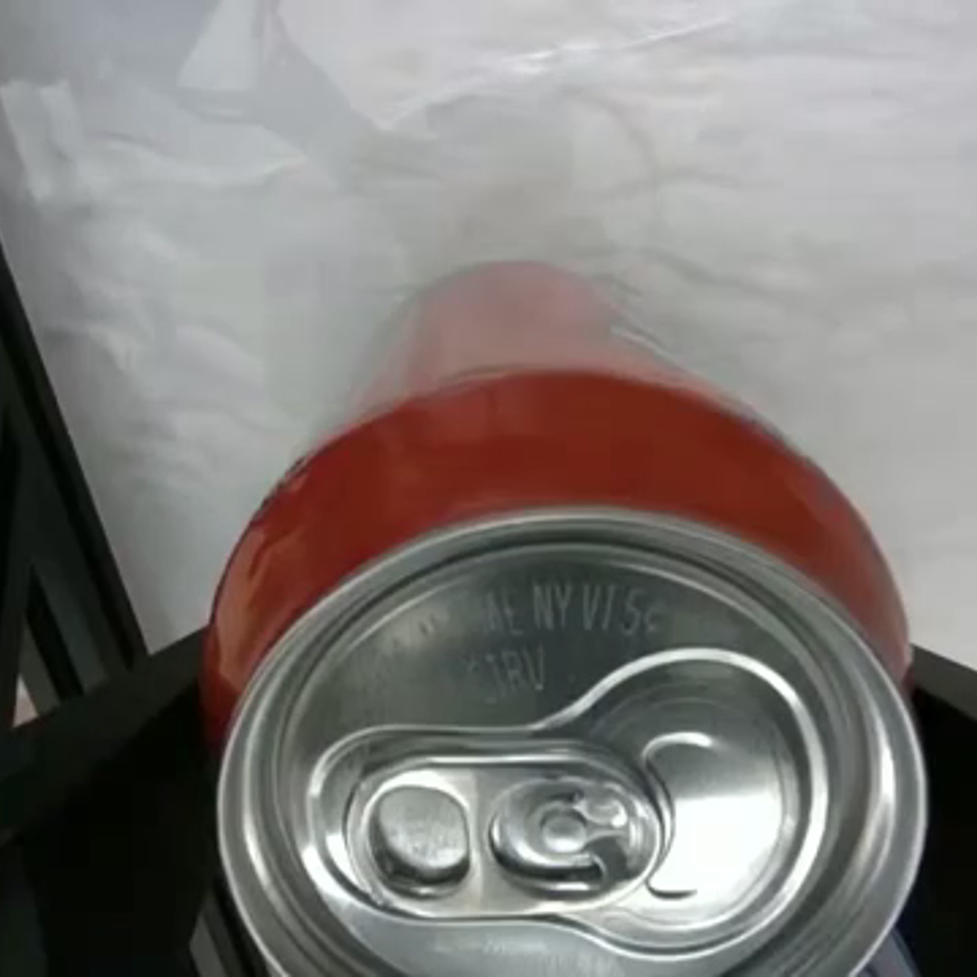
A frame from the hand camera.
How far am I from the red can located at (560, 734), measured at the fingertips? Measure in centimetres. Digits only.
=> 3.8
